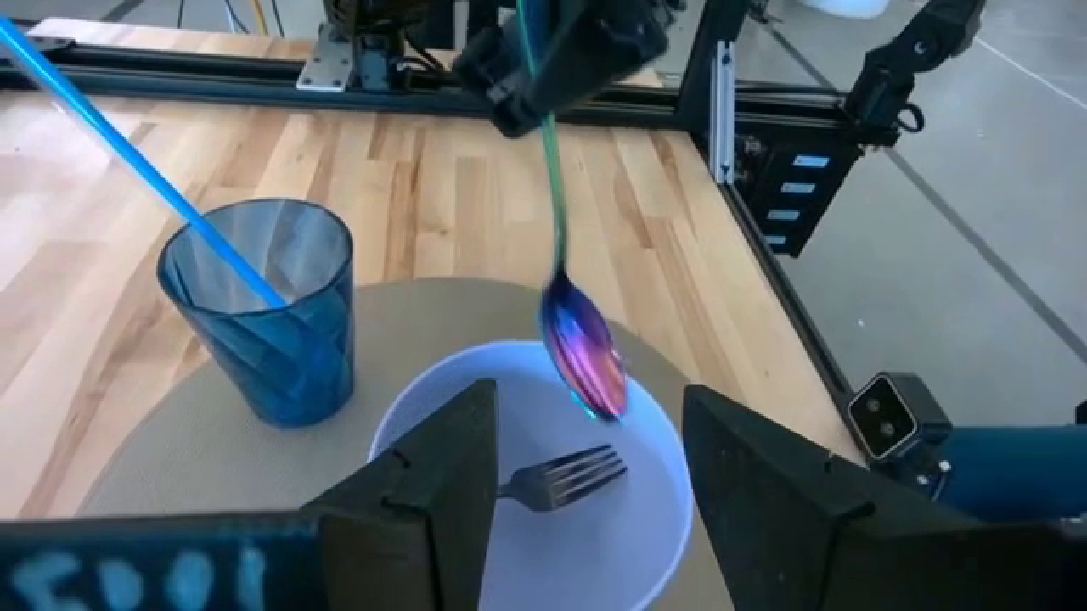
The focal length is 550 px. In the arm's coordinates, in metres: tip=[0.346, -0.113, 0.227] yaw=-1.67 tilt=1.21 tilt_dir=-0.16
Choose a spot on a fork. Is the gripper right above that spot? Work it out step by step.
Fork: at (561, 481)
Going straight down, the gripper lands: below the image
Gap right in the image ≈ 0.022 m
Gap up in the image ≈ 0.089 m
Image right, in the arm's axes = (cos(yaw), sin(yaw)) = (cos(-1.67), sin(-1.67)) = (-0.099, -0.995)
Image up, in the arm's axes = (-sin(yaw), cos(yaw)) = (0.995, -0.099)
Move = gap right · image right + gap up · image up = 0.022 · (-0.099, -0.995) + 0.089 · (0.995, -0.099) = (0.086, -0.031) m
New position = tip + move = (0.346, -0.113) + (0.086, -0.031) = (0.432, -0.144) m
Length of the move = √(0.086² + (-0.031)²) = 0.091 m
Lined up (within 0.02 m)? 0.091 ≥ 0.02, so no
